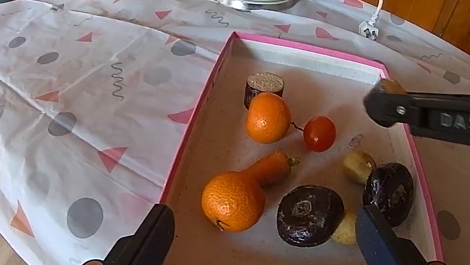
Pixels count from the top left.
The estimated width of the red tomato is 2.7 centimetres.
The camera's distance to the red tomato comes out to 23.6 centimetres.
